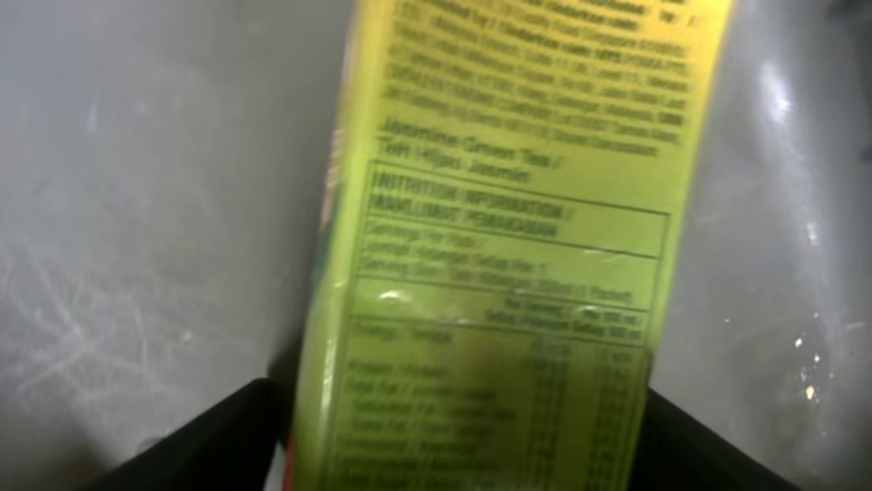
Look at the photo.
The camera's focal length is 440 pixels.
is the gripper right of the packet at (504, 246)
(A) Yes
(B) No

B

